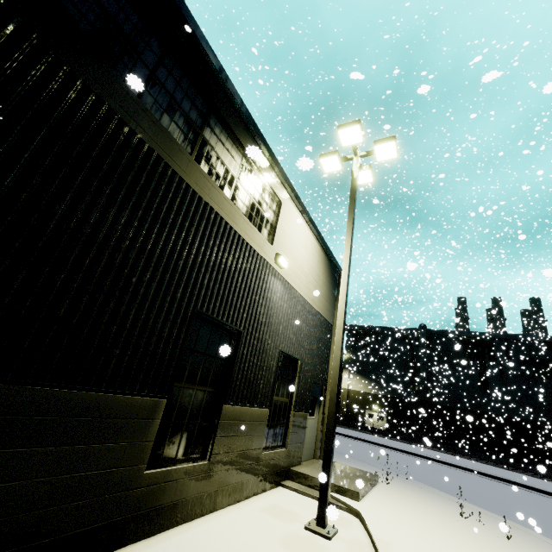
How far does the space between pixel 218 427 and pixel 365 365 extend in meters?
45.4

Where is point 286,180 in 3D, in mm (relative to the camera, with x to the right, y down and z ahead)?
(316, -2795, 8094)

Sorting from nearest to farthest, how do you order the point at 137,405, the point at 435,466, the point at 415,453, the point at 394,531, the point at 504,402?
1. the point at 137,405
2. the point at 394,531
3. the point at 435,466
4. the point at 415,453
5. the point at 504,402

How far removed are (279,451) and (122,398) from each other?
5.39 metres

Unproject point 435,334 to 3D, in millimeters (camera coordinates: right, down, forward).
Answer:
(24764, 9011, 42719)

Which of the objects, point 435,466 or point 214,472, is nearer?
point 214,472

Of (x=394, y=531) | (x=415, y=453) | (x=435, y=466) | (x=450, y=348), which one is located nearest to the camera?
(x=394, y=531)

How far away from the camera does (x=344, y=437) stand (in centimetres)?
2345

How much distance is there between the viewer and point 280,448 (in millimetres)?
7777

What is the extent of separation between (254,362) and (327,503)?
3.10 metres

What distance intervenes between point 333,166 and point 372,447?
2097 cm

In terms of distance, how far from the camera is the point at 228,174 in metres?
6.15

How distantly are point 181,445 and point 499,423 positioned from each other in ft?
151

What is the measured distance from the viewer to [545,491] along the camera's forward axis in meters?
15.1

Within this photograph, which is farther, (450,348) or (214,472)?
(450,348)

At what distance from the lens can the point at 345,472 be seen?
895cm

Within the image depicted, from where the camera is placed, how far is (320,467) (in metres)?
8.96

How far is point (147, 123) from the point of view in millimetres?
4219

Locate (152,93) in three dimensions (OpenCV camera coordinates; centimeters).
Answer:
(-201, -297, 449)

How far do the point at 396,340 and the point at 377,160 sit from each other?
42.7m

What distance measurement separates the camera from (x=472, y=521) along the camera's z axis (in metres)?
7.30

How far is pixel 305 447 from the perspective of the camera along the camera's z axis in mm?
9430

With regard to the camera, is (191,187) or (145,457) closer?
(145,457)
